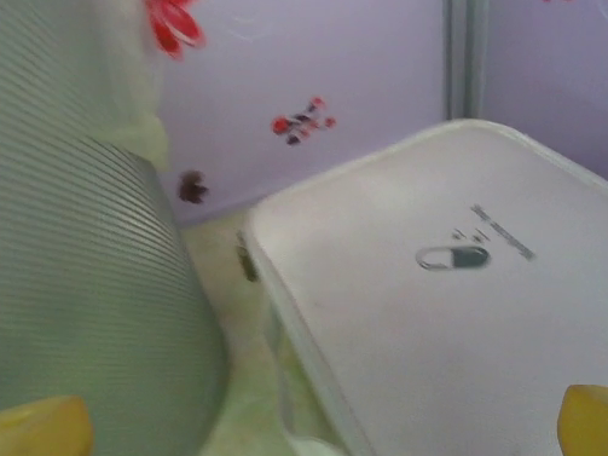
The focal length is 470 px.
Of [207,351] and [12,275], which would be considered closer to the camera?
[12,275]

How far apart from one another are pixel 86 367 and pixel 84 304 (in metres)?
0.032

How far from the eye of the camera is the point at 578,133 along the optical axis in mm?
390

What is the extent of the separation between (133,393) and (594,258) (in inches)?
10.04

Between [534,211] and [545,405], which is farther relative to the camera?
[534,211]

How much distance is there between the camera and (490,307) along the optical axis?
0.237 m

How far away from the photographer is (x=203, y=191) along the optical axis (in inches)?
20.38

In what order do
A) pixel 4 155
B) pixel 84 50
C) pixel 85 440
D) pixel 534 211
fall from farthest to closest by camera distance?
pixel 534 211
pixel 84 50
pixel 4 155
pixel 85 440

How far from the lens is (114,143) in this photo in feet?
0.691

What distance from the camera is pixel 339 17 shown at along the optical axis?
0.455 m

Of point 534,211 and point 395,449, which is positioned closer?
point 395,449

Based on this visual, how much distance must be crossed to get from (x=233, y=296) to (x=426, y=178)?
19.2cm

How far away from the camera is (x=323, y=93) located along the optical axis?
0.495m

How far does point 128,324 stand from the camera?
0.763 feet

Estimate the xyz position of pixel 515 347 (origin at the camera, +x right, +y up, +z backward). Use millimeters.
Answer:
(99, -56, -217)

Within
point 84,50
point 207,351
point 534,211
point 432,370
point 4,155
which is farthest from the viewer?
point 207,351

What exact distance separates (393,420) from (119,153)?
16.9cm

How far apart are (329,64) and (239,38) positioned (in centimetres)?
9.5

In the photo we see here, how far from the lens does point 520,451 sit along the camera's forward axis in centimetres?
18.1

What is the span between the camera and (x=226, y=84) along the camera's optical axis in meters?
0.461

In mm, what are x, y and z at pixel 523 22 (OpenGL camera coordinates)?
(194, 182, -409)

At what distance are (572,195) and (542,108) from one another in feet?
0.554

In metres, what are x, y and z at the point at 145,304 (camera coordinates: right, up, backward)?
(-0.082, -0.040, -0.246)
